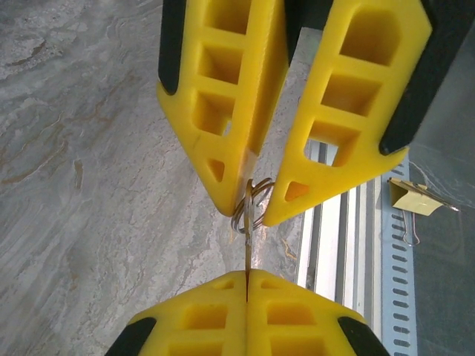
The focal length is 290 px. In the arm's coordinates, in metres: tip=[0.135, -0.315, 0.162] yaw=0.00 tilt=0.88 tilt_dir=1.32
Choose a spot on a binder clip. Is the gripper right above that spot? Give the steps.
Binder clip: pixel (415, 199)
Spot straight below the gripper: (191, 294)
Gap right in the picture ≈ 0.225 m
Gap up in the picture ≈ 0.092 m
Picture right, in the arm's axes = (cos(yaw), sin(yaw)) = (cos(0.00), sin(0.00)) = (1.000, 0.000)
Picture up, in the arm's axes = (-sin(yaw), cos(yaw)) = (0.000, 1.000)
Move = gap right × picture right + gap up × picture up = 0.225 × (1.000, 0.000) + 0.092 × (0.000, 1.000) = (0.225, 0.092) m
New position = tip + move = (0.135, -0.315) + (0.225, 0.092) = (0.360, -0.223) m
Length of the move = √(0.225² + 0.092²) = 0.243 m
Lined up (within 0.02 m)? 0.243 ≥ 0.02, so no
